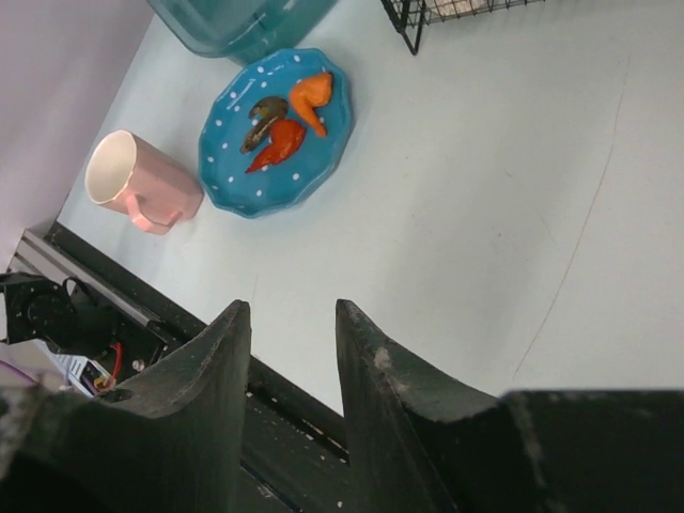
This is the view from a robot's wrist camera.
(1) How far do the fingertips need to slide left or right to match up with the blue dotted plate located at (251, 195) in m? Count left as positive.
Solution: 0.047
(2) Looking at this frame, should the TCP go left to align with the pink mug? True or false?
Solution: true
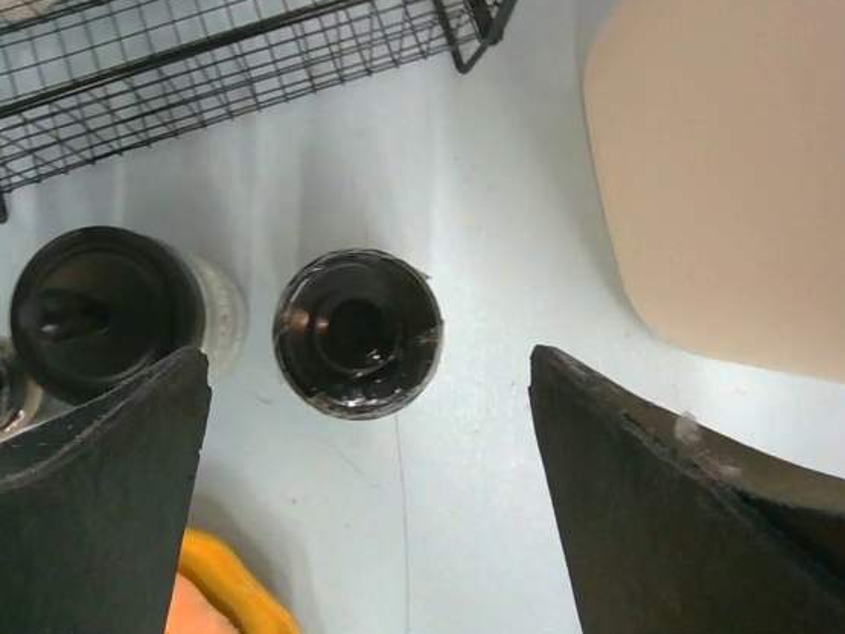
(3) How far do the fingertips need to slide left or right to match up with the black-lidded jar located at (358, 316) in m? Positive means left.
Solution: 0.004
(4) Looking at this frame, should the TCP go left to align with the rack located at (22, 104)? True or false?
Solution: true
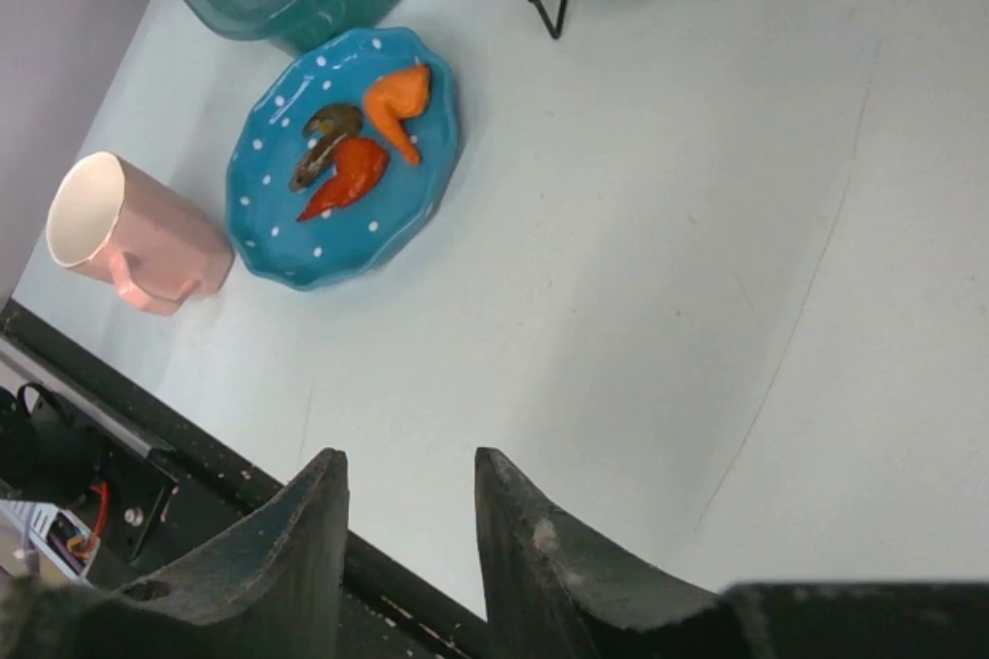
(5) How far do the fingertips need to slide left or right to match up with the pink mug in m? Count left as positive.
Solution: 0.184
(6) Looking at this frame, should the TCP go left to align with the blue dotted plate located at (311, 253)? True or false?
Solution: true
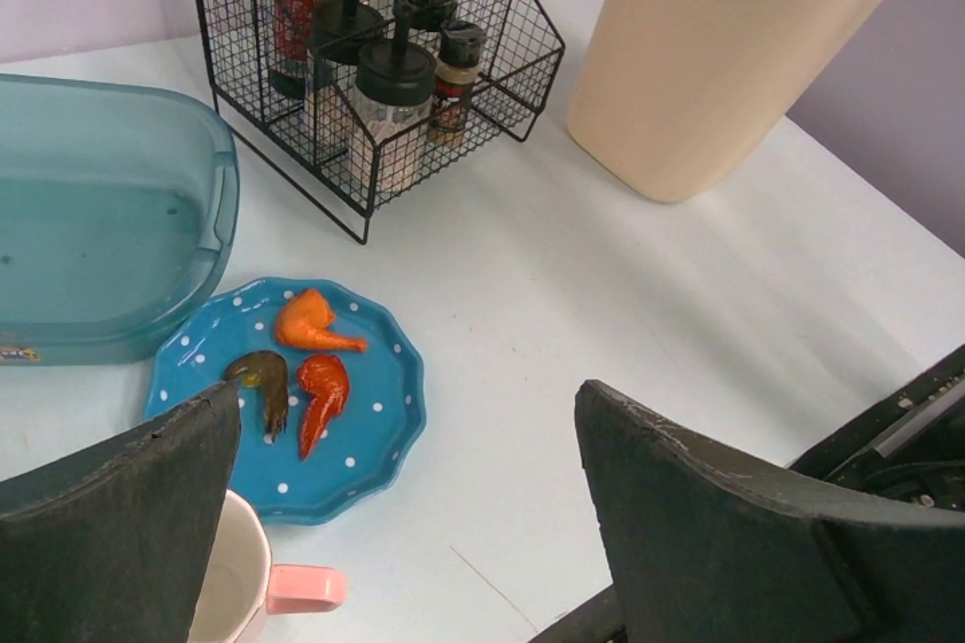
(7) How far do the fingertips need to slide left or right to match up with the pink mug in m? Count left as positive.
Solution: 0.070
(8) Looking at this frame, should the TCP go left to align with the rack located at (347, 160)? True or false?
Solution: true
